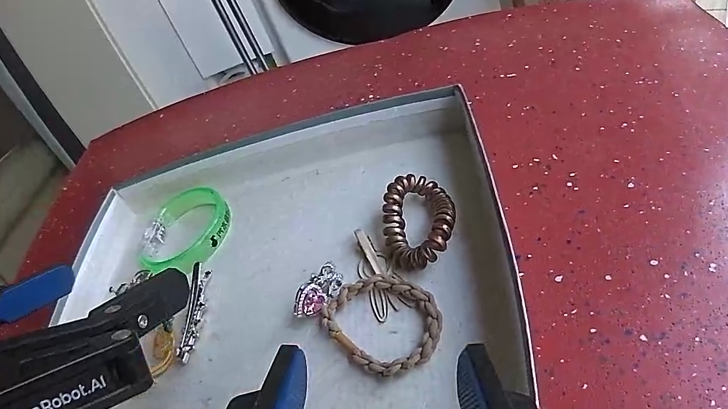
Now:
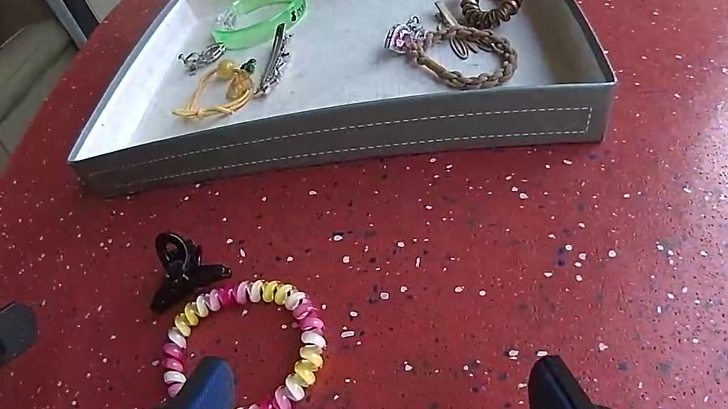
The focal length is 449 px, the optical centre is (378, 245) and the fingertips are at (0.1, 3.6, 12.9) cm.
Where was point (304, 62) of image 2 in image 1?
[222, 314]
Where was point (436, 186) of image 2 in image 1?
out of view
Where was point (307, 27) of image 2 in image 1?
[228, 256]
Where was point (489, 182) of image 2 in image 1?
out of view
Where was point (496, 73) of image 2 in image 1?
[412, 355]
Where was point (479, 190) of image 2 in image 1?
out of view
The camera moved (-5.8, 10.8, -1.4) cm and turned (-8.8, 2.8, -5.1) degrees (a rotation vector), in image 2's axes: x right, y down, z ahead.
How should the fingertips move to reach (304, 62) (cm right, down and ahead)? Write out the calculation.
In image 1: (222, 314)
Lens distortion: too large to triangulate
Depth by eye ≈ 26.2 cm
Right of the camera ≈ -4.7 cm
Down from the camera ≈ -11.5 cm
Offset = (right, down, depth) - fingertips = (-4.7, -11.5, 26.2) - (0.1, 3.6, 12.9) = (-4.8, -15.1, 13.3) cm
If I closed now, would that point be between the fingertips? no
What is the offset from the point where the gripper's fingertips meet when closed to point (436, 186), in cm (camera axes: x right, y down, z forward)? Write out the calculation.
In image 1: out of view, so can't triangulate
Depth by eye ≈ 19.7 cm
Right of the camera = (x - centre x) × depth / focal length = (436 - 378) × 19.7 / 449 = 2.5 cm
Down from the camera = (y - centre y) × depth / focal length = (186 - 245) × 19.7 / 449 = -2.6 cm
Offset = (right, down, depth) - fingertips = (2.5, -2.6, 19.7) - (0.1, 3.6, 12.9) = (2.4, -6.2, 6.8) cm
If I closed now, would that point be between the fingertips? no
